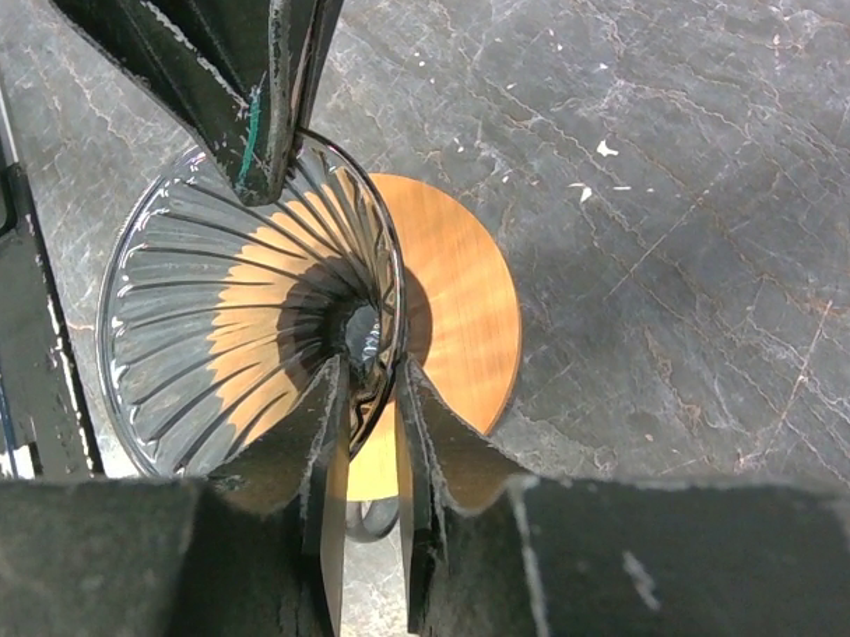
Prompt: Which way is the tan disc at 463,302, left or right of the gripper jaws? Use a full sentence.
Response: In this image, the tan disc at 463,302 sits on the gripper's right.

Prompt: Report the distance the tan disc at 463,302 lies ahead of the fingertips along the gripper's heading. Use a full sentence.
Response: The fingertips would draw even with the tan disc at 463,302 after a forward move of 5.1 centimeters.

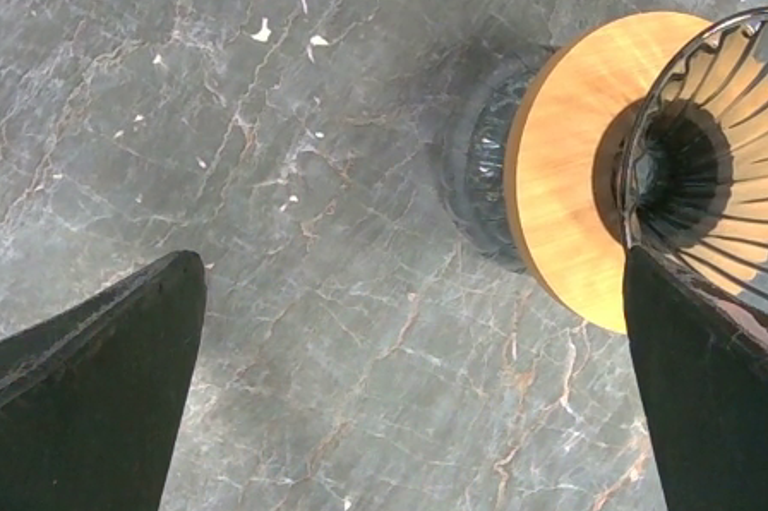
Prompt: Which way is the tan disc at 592,83, left or right of the gripper jaws? Use a full sentence.
Response: In this image, the tan disc at 592,83 sits on the gripper's right.

Prompt: Report the distance the tan disc at 592,83 lies ahead of the fingertips along the gripper's heading. Use a full sentence.
Response: The fingertips would draw even with the tan disc at 592,83 after a forward move of 11.0 centimeters.

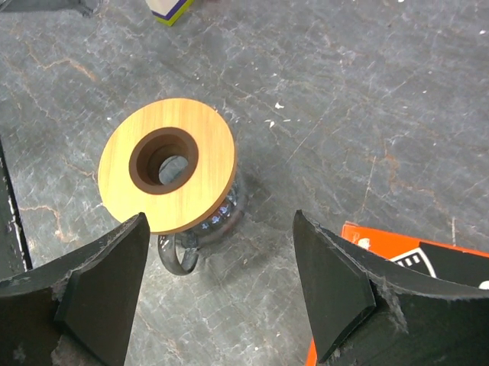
Prompt: Which way is the tan disc at 174,127, left or right of the gripper jaws? Use a full sentence.
Response: In this image, the tan disc at 174,127 sits on the gripper's left.

Prompt: Report the distance the tan disc at 174,127 lies ahead of the fingertips along the gripper's heading. Use a full sentence.
Response: The fingertips would draw even with the tan disc at 174,127 after a forward move of 13.3 centimeters.

